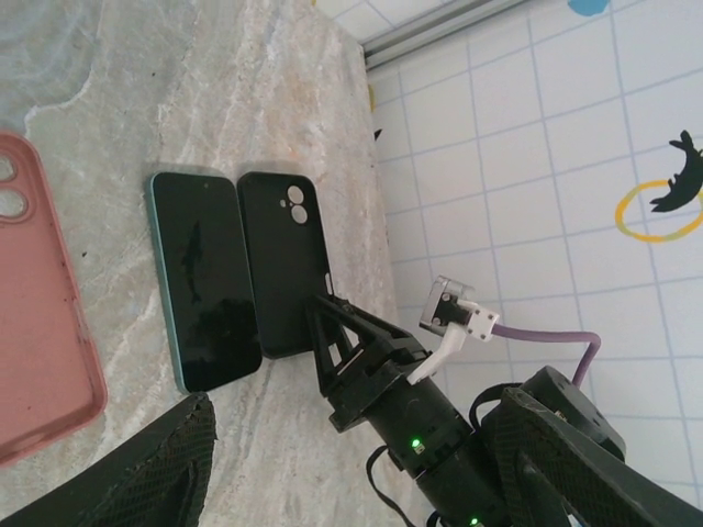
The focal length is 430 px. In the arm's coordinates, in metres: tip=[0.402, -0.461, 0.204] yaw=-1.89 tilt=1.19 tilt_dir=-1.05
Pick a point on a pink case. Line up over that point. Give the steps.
Pink case: at (33, 329)
Where the gripper would land: left of the picture
Gap right in the picture ≈ 0.010 m
Gap up in the picture ≈ 0.034 m
Picture right, in the arm's axes = (cos(yaw), sin(yaw)) = (cos(-1.89), sin(-1.89)) = (-0.314, -0.949)
Picture up, in the arm's axes = (-sin(yaw), cos(yaw)) = (0.949, -0.314)
Move = gap right × picture right + gap up × picture up = 0.010 × (-0.314, -0.949) + 0.034 × (0.949, -0.314) = (0.029, -0.020) m
New position = tip + move = (0.402, -0.461) + (0.029, -0.020) = (0.431, -0.481) m
Distance to move = √(0.029² + (-0.020)²) = 0.035 m
Lined up before the move (within 0.02 m)? 0.035 ≥ 0.02, so no
